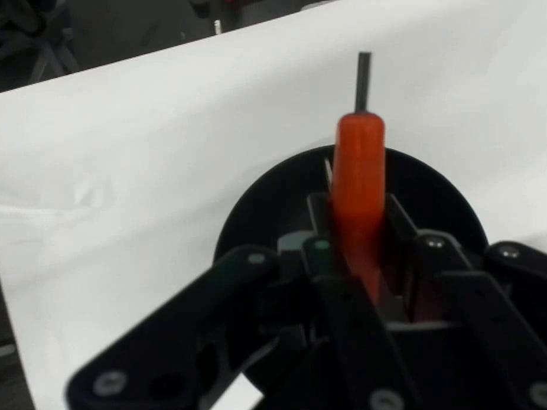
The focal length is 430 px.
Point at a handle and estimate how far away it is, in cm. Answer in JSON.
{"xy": [360, 159], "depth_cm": 14.7}
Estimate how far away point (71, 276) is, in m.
0.385
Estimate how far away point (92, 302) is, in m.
0.379
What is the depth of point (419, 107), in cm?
36.8
